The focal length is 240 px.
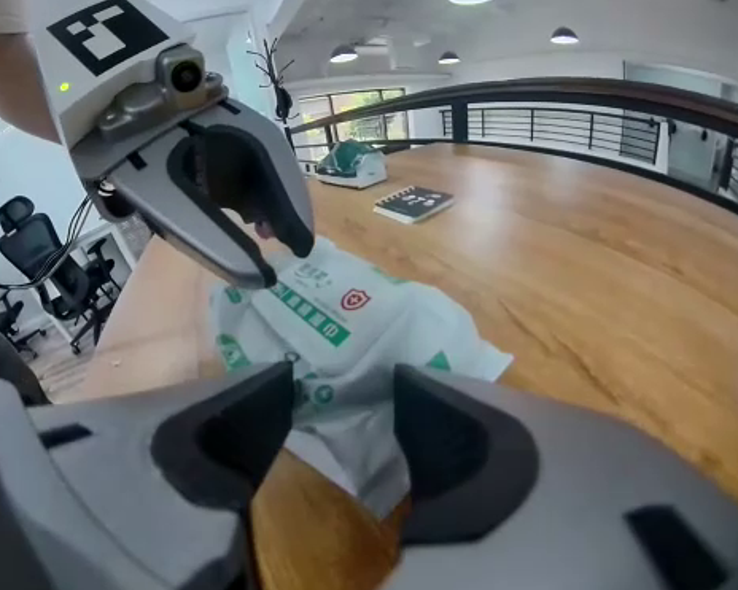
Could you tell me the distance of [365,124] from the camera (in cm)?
495.3

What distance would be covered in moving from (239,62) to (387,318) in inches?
130.65

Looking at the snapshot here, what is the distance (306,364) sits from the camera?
0.118 meters

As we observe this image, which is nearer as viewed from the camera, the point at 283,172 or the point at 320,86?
the point at 283,172

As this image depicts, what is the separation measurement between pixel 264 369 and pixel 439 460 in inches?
2.81

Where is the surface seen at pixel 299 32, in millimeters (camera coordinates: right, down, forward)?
(-1154, -4643, 2585)

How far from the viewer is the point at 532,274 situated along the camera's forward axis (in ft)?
0.639

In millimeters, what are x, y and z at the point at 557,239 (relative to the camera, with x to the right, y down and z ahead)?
(210, -53, 227)

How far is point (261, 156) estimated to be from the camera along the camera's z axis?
11.4cm

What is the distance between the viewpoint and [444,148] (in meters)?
0.695

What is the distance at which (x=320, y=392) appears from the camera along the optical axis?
0.383 ft

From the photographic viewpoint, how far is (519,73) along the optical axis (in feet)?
11.179

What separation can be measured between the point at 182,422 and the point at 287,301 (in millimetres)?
101

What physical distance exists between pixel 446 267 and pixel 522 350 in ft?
0.333

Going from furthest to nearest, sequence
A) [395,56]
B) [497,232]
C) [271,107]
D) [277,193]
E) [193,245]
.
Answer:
[395,56]
[271,107]
[497,232]
[277,193]
[193,245]

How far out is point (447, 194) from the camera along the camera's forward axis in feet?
1.119

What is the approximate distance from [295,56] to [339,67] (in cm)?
95.3

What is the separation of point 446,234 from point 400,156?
0.538m

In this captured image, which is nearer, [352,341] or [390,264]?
[352,341]

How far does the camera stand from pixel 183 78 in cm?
7.1

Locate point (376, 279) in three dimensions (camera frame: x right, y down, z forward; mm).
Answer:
(4, -10, 148)

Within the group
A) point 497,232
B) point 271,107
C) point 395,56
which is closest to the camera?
point 497,232

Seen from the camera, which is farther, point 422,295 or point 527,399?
point 422,295
